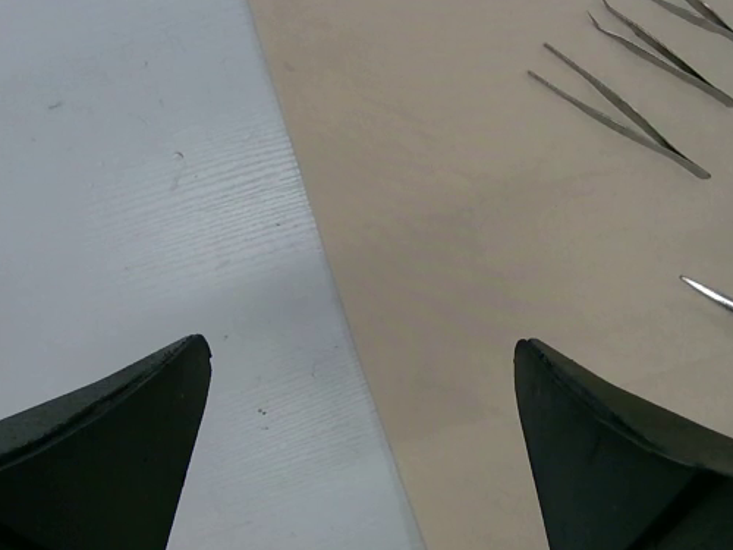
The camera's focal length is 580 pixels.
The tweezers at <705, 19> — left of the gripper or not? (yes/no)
No.
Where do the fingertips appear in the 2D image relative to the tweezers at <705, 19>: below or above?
Below.
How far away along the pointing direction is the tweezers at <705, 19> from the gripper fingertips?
Approximately 28.6 centimetres.
